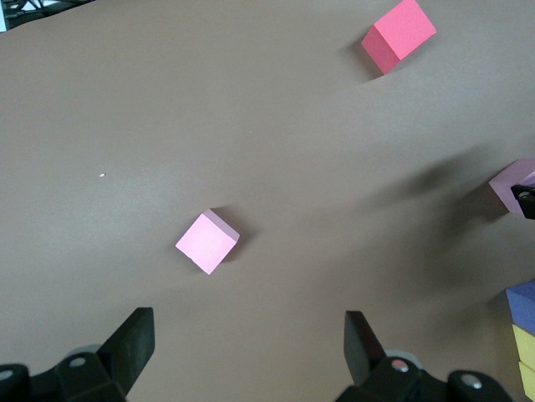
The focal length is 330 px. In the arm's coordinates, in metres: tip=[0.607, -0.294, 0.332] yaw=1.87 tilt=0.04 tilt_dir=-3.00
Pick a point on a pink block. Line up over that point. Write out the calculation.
Pink block: at (209, 240)
Where the gripper would land: (262, 233)
Offset right in the picture ≈ -0.072 m
Offset up in the picture ≈ 0.000 m
Picture right, in the arm's axes = (cos(yaw), sin(yaw)) = (cos(1.87), sin(1.87)) = (-0.295, 0.956)
Picture up, in the arm's axes = (-sin(yaw), cos(yaw)) = (-0.956, -0.295)
Move = offset right × picture right + offset up × picture up = -0.072 × (-0.295, 0.956) + 0.000 × (-0.956, -0.295) = (0.021, -0.069) m
Goal = tip + move = (0.607, -0.294) + (0.021, -0.069) = (0.628, -0.363) m
Distance to move = √(0.021² + (-0.069)²) = 0.072 m
Lined up already (within 0.02 m)? 0.072 ≥ 0.02, so no
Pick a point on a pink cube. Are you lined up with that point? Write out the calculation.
Pink cube: at (404, 28)
Where the gripper would land: (262, 233)
Offset right in the picture ≈ 0.192 m
Offset up in the picture ≈ 0.274 m
Picture right, in the arm's axes = (cos(yaw), sin(yaw)) = (cos(1.87), sin(1.87)) = (-0.295, 0.956)
Picture up, in the arm's axes = (-sin(yaw), cos(yaw)) = (-0.956, -0.295)
Move = offset right × picture right + offset up × picture up = 0.192 × (-0.295, 0.956) + 0.274 × (-0.956, -0.295) = (-0.319, 0.103) m
Goal = tip + move = (0.607, -0.294) + (-0.319, 0.103) = (0.288, -0.191) m
Distance to move = √((-0.319)² + 0.103²) = 0.335 m
Lined up (within 0.02 m)? 0.335 ≥ 0.02, so no
